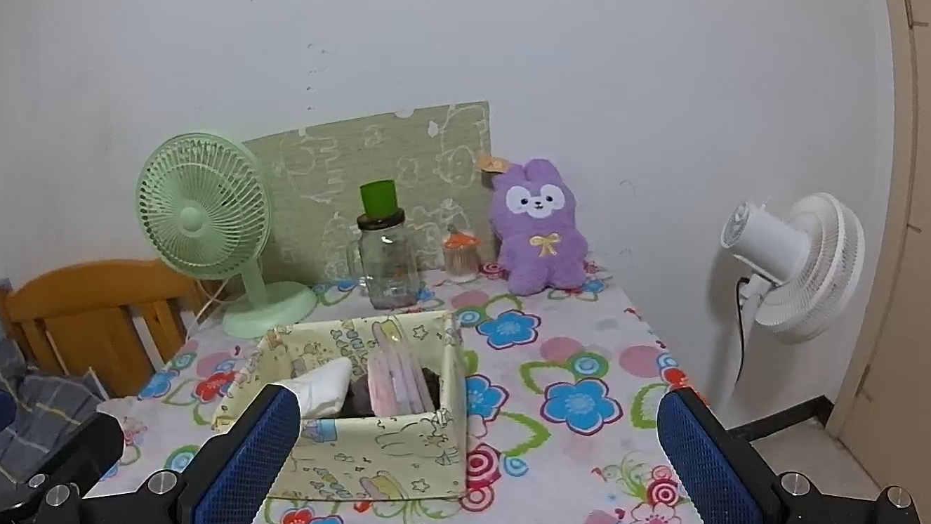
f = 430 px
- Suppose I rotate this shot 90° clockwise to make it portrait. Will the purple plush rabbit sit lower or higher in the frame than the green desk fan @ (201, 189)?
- Lower
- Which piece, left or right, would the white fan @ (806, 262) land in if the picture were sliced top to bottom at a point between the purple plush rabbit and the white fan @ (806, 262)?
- Right
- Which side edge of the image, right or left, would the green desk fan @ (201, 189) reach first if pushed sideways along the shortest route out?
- Left
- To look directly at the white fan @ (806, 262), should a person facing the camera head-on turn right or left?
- Left
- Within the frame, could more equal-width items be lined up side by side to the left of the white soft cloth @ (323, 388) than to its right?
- No
